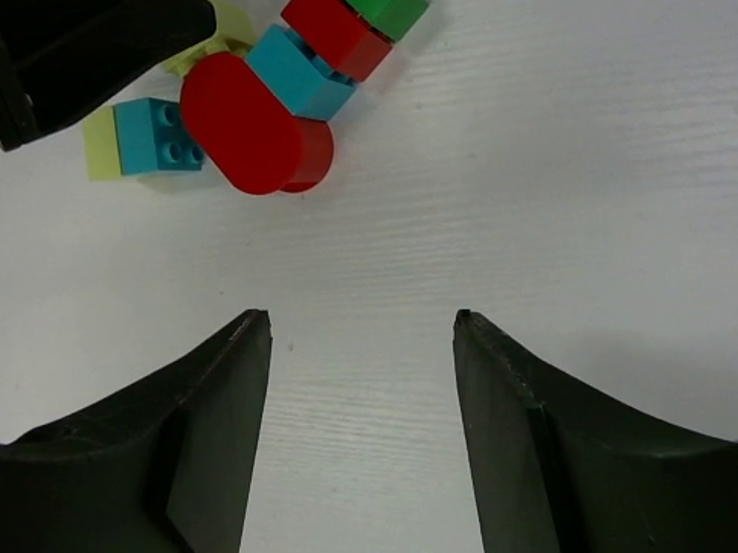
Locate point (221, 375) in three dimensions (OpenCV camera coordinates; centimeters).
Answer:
(-2.6, 1.7, 10.5)

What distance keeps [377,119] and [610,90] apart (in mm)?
90

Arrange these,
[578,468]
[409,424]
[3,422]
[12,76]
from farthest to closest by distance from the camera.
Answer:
[3,422], [409,424], [12,76], [578,468]

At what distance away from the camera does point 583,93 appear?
217 mm

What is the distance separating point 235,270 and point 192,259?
2.4 centimetres

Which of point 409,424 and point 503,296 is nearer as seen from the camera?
point 503,296

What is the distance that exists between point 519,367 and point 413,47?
0.171 metres

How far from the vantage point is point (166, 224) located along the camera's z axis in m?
0.290

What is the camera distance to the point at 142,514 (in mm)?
71

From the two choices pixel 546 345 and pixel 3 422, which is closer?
pixel 546 345

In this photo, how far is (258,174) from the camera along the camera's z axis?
0.767 feet

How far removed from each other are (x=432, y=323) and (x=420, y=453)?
0.057m

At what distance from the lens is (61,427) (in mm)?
79

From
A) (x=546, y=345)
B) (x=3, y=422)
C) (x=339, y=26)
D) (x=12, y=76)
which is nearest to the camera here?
(x=12, y=76)

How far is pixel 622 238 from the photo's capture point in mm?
220

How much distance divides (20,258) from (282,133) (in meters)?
0.194

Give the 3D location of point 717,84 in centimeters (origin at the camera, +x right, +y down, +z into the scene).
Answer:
(11.9, -6.6, 20.2)

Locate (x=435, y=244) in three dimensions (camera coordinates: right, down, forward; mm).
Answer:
(27, -13, 245)

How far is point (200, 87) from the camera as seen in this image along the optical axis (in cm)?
23.6

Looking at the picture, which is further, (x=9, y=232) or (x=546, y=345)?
(x=9, y=232)

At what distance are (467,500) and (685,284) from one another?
0.124m

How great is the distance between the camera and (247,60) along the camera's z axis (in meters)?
0.227

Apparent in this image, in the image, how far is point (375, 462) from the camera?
0.886 feet
